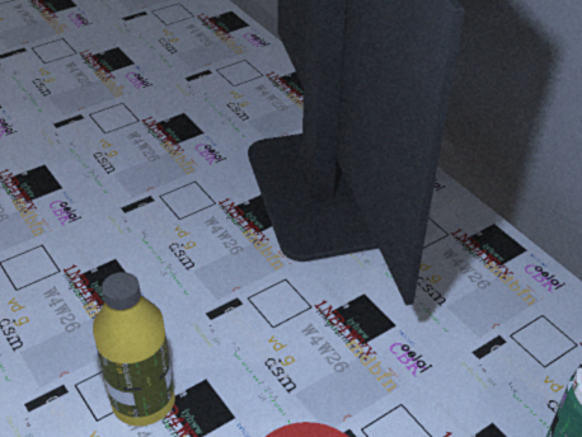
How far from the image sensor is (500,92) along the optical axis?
98.5 centimetres

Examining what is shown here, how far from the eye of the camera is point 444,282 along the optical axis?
0.907m

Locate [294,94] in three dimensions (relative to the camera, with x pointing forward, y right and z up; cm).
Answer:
(116.3, 0.5, 17.4)

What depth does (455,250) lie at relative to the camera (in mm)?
943

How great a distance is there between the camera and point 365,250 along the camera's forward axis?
93.8cm

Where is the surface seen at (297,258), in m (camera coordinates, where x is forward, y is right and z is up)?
(0.922, 0.008, -0.045)

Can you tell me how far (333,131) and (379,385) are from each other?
0.285 m

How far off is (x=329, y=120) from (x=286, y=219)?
13.3 centimetres

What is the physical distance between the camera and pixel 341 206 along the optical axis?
98.1 cm

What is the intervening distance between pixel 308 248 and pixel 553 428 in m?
0.335

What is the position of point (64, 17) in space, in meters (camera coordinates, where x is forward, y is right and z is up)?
(1.306, -0.353, 0.314)

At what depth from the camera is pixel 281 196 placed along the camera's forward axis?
39.08 inches

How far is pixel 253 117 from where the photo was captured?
1123 millimetres

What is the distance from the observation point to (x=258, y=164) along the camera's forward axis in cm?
103.5

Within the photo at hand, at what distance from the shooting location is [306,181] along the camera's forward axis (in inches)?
39.26
